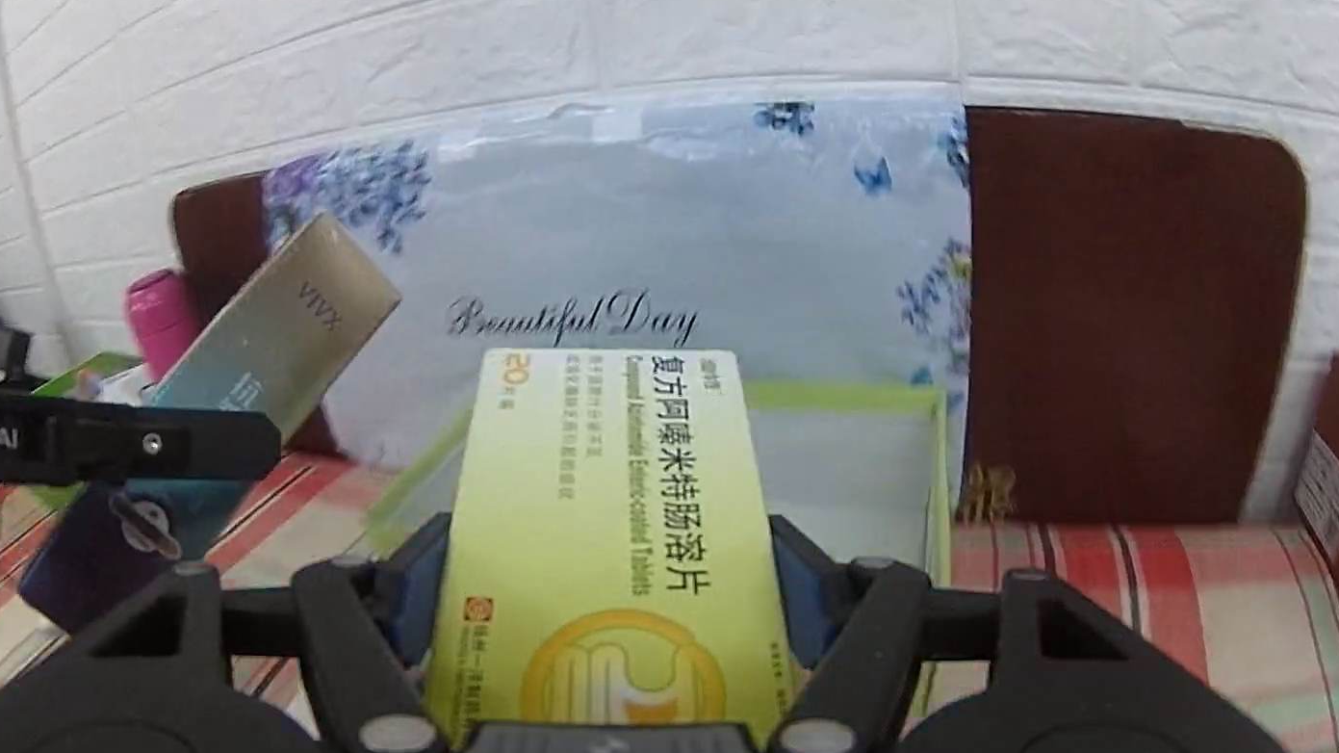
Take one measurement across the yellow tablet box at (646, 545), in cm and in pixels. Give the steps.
True size ≈ 5.9 cm
Opposite edges: (447, 547), (773, 544)
Size in the image = sqrt((773 - 447)^2 + (547 - 544)^2) = 326 px
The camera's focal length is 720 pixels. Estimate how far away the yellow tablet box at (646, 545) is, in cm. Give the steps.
Depth = focal length * true size / size in the image = 720 * 5.9 / 326 = 13.0 cm
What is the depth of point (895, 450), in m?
0.386
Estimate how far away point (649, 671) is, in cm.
10.8
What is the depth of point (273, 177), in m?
0.498
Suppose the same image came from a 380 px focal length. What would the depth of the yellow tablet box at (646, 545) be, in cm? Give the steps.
Depth = focal length * true size / size in the image = 380 * 5.9 / 326 = 6.9 cm
